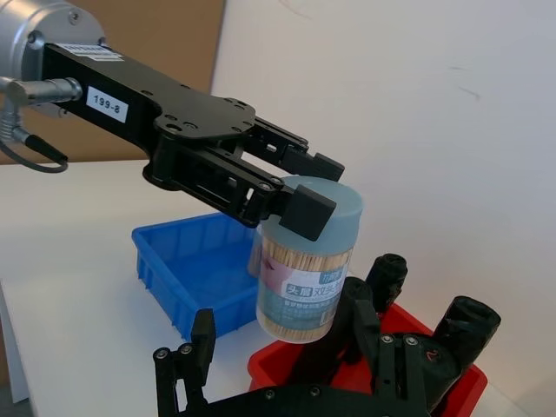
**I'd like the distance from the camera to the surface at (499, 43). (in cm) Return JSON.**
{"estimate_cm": 42.3}

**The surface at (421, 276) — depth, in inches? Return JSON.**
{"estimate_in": 21.2}

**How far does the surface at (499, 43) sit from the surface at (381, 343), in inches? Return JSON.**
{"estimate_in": 17.8}

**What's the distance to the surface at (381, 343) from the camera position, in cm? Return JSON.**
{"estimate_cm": 13.8}

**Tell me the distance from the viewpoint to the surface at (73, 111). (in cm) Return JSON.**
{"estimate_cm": 16.1}

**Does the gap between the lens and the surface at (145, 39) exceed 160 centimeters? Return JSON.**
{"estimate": false}

